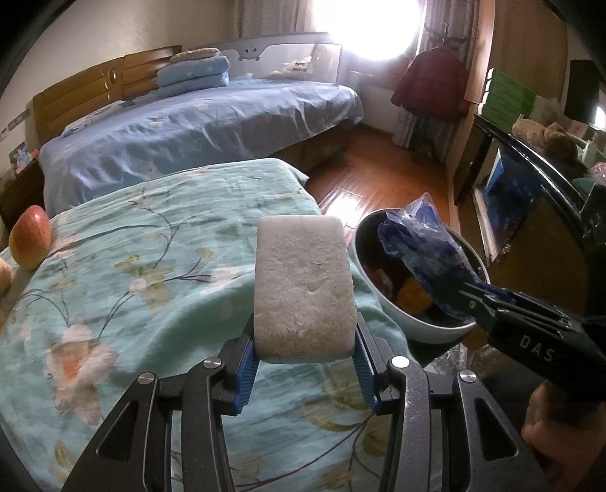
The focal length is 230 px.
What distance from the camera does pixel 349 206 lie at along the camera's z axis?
1.123m

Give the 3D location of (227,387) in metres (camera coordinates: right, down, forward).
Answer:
(-0.026, 0.042, 0.066)

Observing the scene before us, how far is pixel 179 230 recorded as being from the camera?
22.6 centimetres

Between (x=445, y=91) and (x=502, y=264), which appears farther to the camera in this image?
(x=445, y=91)

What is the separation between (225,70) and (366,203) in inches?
53.01

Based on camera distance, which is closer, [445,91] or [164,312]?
[164,312]

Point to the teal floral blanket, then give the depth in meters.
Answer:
(125, 273), 0.181 meters

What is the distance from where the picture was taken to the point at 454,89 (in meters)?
1.174

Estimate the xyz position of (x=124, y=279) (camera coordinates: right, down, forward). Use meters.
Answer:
(-0.177, 0.020, 0.176)

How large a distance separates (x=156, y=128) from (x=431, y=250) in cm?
59.3

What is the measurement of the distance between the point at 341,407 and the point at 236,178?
0.980 ft

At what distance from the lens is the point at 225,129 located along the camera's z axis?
1.798 ft

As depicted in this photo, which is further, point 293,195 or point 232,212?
point 293,195

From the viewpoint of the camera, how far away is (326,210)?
108.0 centimetres

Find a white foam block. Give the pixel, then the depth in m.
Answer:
[303, 287], 0.100 m

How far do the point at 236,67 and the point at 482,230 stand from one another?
225.3 centimetres

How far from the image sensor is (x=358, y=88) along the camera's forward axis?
1669 millimetres

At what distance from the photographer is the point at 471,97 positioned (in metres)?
1.007

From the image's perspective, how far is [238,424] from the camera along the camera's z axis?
0.377ft

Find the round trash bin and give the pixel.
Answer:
[401, 318]
